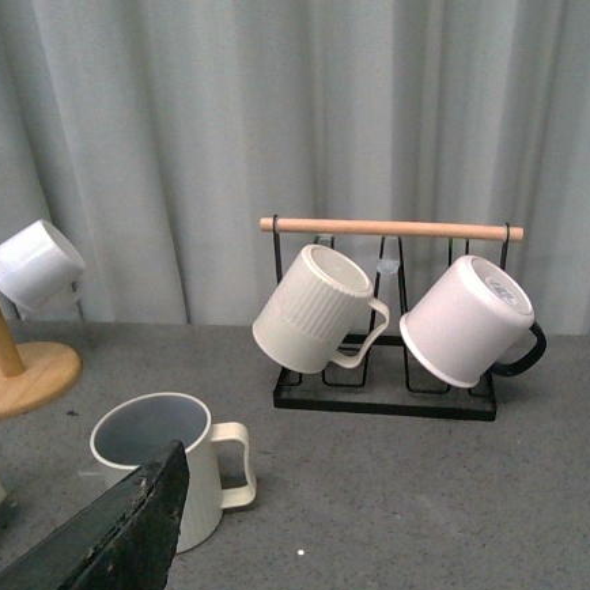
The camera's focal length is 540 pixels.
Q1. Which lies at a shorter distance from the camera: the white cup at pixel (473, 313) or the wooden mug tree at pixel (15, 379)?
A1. white cup

